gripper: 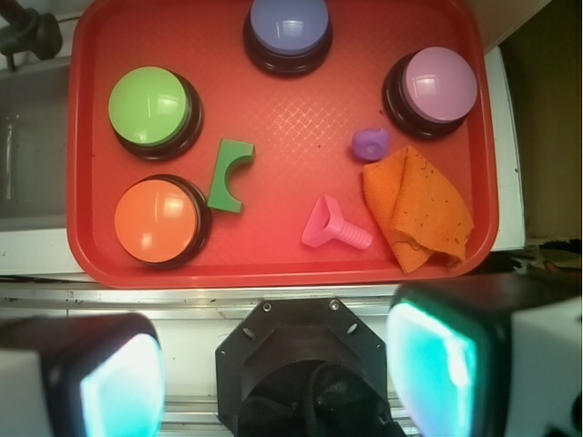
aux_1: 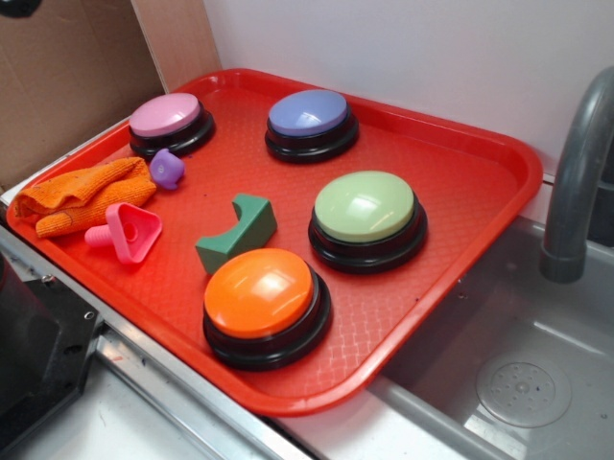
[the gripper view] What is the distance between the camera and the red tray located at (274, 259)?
approx. 28.4 centimeters

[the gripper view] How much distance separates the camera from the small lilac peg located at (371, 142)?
approx. 25.8 centimeters

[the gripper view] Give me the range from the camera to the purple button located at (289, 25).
approx. 25.8 centimeters

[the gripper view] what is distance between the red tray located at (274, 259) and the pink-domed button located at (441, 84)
approx. 21.8 centimeters

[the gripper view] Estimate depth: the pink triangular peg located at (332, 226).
approx. 24.3 centimeters

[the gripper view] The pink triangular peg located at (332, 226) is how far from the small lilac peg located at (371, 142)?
approx. 8.2 centimeters

